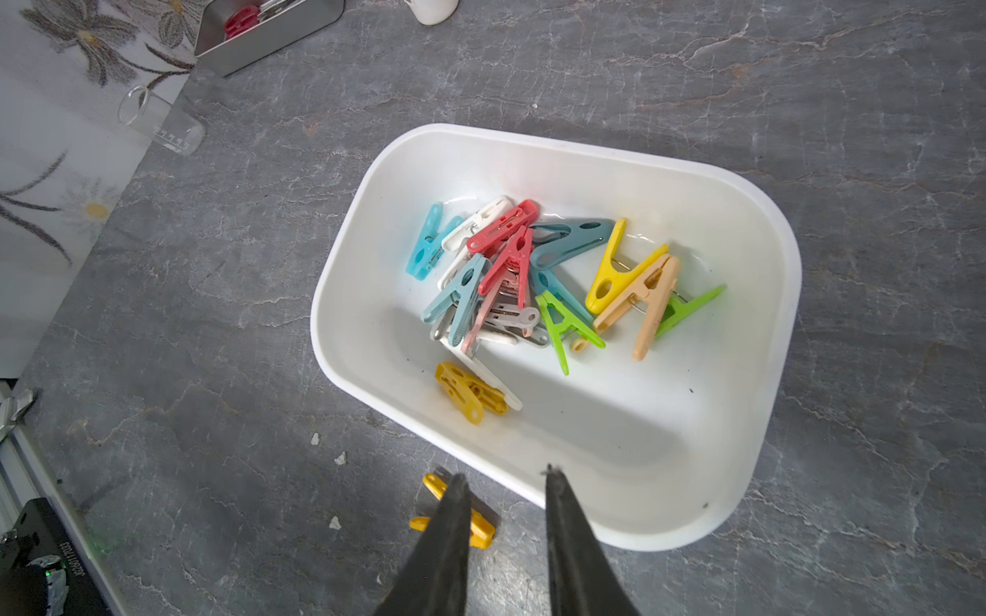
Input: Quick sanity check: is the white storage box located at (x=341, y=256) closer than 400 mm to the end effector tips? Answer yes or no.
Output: yes
